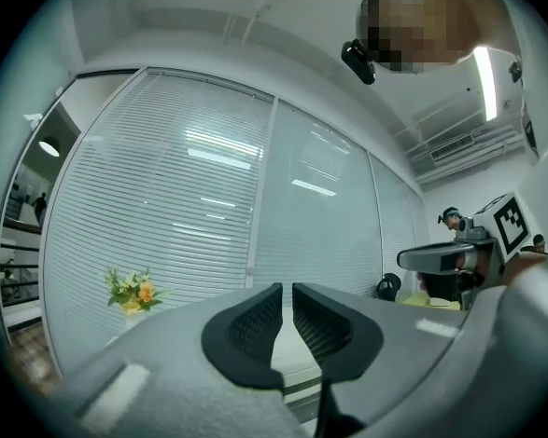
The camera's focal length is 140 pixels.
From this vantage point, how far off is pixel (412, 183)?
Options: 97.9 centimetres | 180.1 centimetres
180.1 centimetres
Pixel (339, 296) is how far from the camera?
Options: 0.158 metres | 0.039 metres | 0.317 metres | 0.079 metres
0.079 metres
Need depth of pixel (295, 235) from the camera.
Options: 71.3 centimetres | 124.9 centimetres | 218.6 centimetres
71.3 centimetres
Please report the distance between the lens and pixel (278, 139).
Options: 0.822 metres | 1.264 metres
0.822 metres
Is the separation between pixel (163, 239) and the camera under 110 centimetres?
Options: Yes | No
Yes
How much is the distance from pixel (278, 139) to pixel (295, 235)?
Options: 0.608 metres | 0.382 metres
0.608 metres
